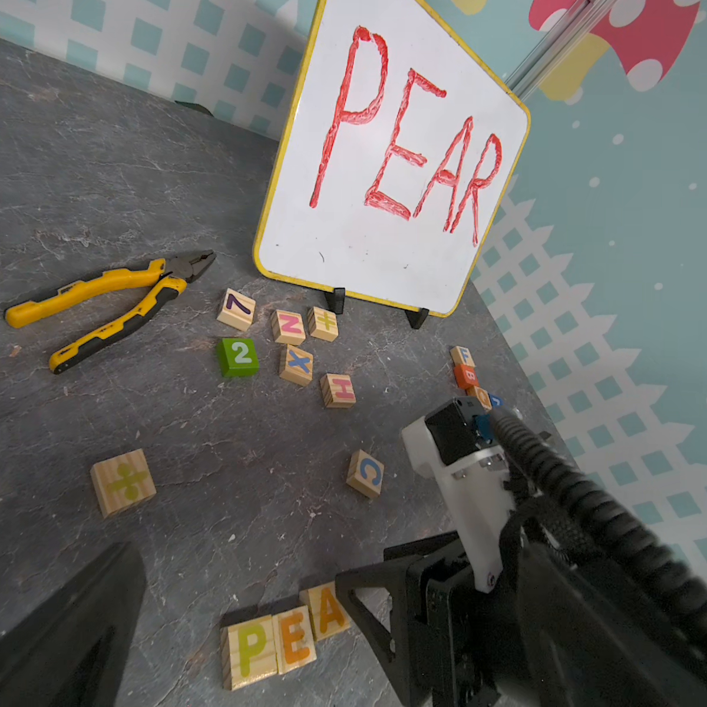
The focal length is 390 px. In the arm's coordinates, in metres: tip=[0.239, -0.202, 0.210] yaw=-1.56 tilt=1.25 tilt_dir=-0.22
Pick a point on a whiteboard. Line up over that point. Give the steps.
Whiteboard: pixel (393, 154)
Where the gripper would land: (129, 643)
Gap right in the picture ≈ 0.116 m
Gap up in the picture ≈ 0.402 m
Picture right, in the arm's axes = (cos(yaw), sin(yaw)) = (cos(-1.56), sin(-1.56)) = (0.011, -1.000)
Picture up, in the arm's axes = (-sin(yaw), cos(yaw)) = (1.000, 0.011)
Move = gap right × picture right + gap up × picture up = 0.116 × (0.011, -1.000) + 0.402 × (1.000, 0.011) = (0.403, -0.112) m
Target = tip + move = (0.239, -0.202) + (0.403, -0.112) = (0.642, -0.314) m
Length of the move = √(0.403² + (-0.112)²) = 0.418 m
Lined up to begin with (within 0.02 m)? 0.418 ≥ 0.02, so no
